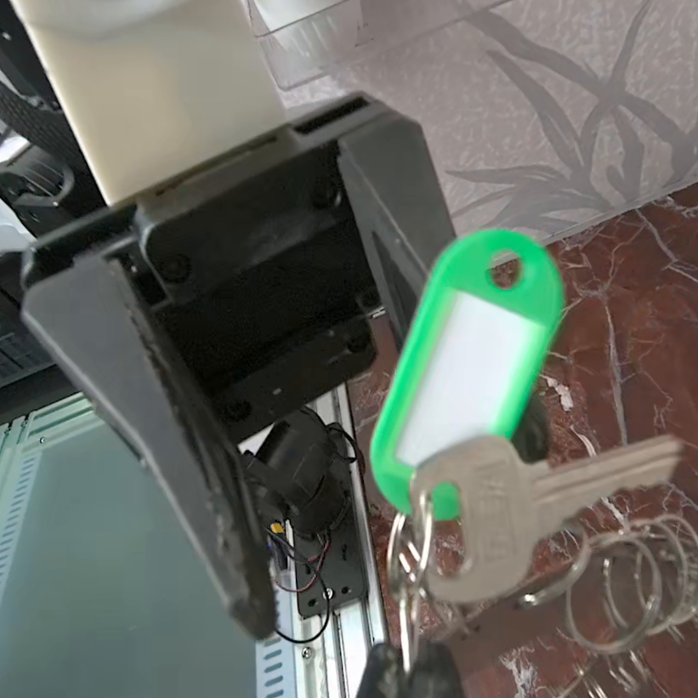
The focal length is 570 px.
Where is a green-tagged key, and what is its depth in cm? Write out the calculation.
Location: (483, 328)
Edge pixels: (401, 351), (528, 397)
Apparent span = √((528 - 401)² + (397 - 351)²) = 135 px
Actual span ≈ 2.3 cm
Depth = focal length × actual span / apparent span = 570 × 2.3 / 135 = 9.7 cm
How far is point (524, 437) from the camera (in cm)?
10.6
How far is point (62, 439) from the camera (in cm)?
84.8
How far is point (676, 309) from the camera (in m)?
0.637
